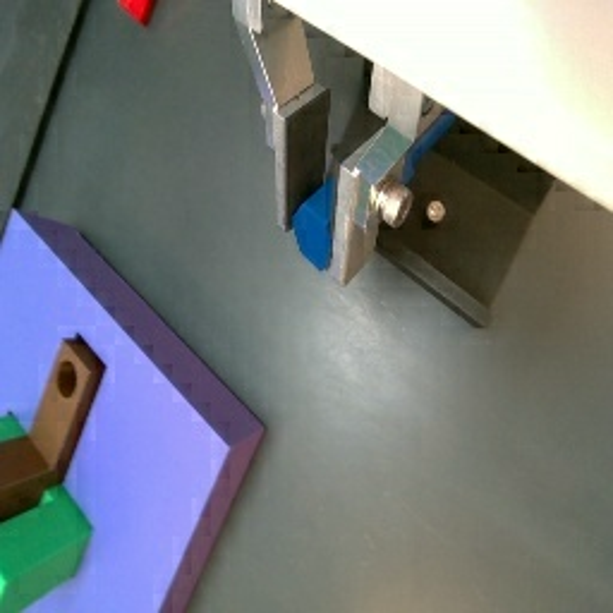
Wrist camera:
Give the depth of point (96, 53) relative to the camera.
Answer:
33.9 centimetres
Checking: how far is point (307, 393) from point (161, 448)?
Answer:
9.8 centimetres
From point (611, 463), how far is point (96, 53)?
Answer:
44.7 centimetres
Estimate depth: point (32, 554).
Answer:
22.1 centimetres
